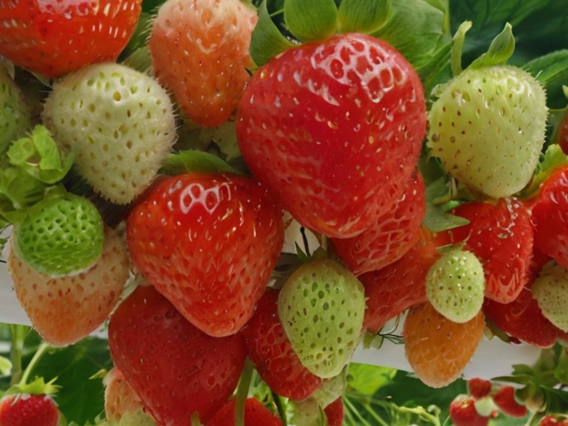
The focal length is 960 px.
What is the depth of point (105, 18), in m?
0.22
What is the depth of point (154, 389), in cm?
25.4
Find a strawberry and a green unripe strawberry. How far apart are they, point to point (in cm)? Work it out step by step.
Strawberry: pixel (335, 130), depth ~ 21.7 cm
Green unripe strawberry: pixel (113, 127), depth ~ 21.8 cm
Gap in the image plane ~ 5.0 cm
Depth gap = 21.8 - 21.7 = 0.1 cm
Total distance = sqrt(gap in the image plane**2 + depth gap**2) = sqrt(5.0**2 + 0.1**2) = 5.0 cm
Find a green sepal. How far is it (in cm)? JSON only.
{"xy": [310, 7], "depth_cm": 22.5}
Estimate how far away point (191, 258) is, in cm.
22.1
